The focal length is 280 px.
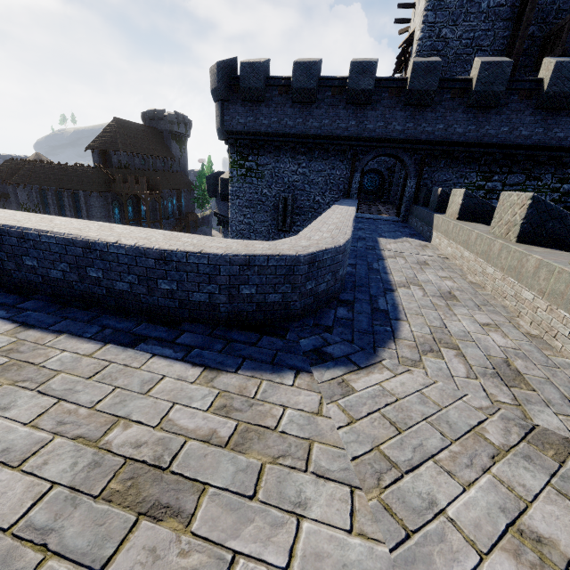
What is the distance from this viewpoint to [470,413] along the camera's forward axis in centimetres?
269

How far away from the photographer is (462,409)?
2.74 m

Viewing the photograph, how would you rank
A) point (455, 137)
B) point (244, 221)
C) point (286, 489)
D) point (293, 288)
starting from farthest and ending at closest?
1. point (244, 221)
2. point (455, 137)
3. point (293, 288)
4. point (286, 489)

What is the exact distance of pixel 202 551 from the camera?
1.58 m

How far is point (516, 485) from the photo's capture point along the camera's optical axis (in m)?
2.06

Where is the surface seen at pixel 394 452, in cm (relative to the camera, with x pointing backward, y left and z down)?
(-223, -86, 132)

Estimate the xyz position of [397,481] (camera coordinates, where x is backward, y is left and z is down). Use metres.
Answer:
(-2.05, -0.81, 1.42)

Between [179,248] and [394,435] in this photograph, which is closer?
[394,435]

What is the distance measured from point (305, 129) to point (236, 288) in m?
15.7

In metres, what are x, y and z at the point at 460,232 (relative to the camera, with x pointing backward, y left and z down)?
(-8.23, -5.05, -1.50)

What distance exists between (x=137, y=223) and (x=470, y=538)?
187 ft

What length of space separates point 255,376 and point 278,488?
118 centimetres

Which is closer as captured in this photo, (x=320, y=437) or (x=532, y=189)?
(x=320, y=437)

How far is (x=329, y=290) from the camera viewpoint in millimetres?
4680

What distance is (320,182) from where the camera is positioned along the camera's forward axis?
695 inches

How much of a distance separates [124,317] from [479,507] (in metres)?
4.14

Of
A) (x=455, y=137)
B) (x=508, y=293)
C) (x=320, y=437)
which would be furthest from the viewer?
(x=455, y=137)

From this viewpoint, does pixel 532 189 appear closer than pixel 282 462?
No

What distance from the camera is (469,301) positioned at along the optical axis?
5449 mm

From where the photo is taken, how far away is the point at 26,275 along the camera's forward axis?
4293 millimetres

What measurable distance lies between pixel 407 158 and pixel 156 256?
54.2 feet

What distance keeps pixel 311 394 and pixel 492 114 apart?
18.0 m

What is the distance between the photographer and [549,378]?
3314 mm
